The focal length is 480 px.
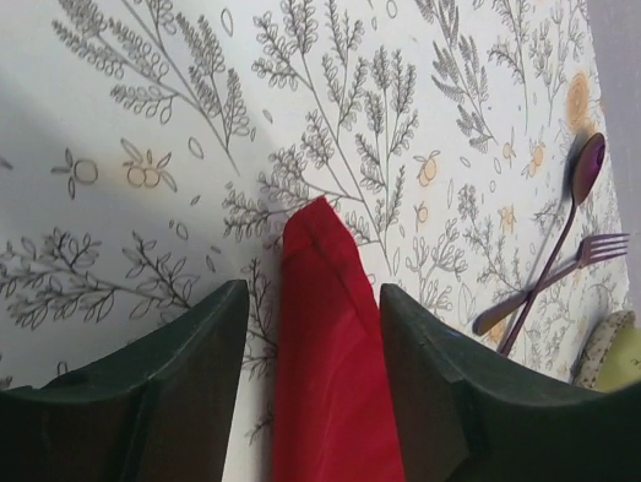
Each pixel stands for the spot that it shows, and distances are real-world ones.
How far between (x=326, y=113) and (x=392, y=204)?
0.05 meters

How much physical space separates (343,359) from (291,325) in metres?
0.03

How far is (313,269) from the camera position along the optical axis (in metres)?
0.16

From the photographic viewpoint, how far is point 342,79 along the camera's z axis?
0.17 metres

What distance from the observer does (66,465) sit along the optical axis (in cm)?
5.1

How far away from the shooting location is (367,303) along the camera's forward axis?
0.606 ft

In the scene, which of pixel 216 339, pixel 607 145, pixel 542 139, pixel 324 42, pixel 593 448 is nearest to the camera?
pixel 593 448

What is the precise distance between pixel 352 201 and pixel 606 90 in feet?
0.95

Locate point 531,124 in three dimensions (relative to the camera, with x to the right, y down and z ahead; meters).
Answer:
(0.122, -0.067, 0.277)

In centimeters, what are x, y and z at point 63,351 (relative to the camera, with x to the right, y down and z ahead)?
(-6.4, 2.7, 11.8)

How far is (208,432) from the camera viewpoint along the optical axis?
101 mm

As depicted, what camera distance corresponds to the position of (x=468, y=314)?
0.863 feet

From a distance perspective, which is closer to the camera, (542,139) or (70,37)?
(70,37)

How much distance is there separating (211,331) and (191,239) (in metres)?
0.04

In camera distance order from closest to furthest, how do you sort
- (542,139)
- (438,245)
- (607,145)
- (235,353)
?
(235,353)
(438,245)
(542,139)
(607,145)

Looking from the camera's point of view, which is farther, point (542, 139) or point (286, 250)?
point (542, 139)

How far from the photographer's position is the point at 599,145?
0.33 metres

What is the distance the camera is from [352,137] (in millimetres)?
177

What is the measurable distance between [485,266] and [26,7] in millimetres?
236

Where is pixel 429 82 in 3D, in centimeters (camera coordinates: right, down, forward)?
(4.6, -6.7, 20.4)

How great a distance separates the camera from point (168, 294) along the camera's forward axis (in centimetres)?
13.6

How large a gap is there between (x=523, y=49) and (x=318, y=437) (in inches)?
8.74
